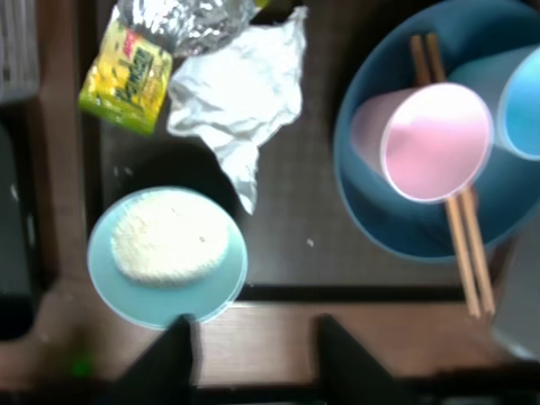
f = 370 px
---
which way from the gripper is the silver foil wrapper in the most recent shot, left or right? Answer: left
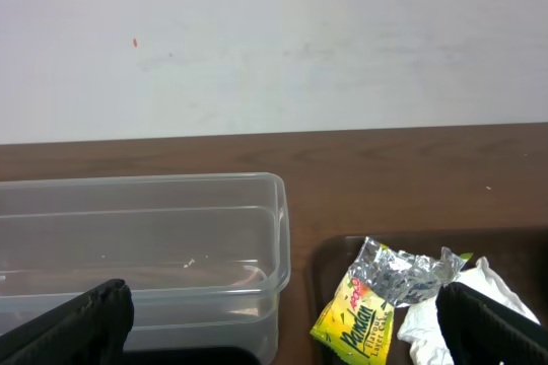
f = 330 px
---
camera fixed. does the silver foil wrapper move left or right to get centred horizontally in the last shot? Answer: left
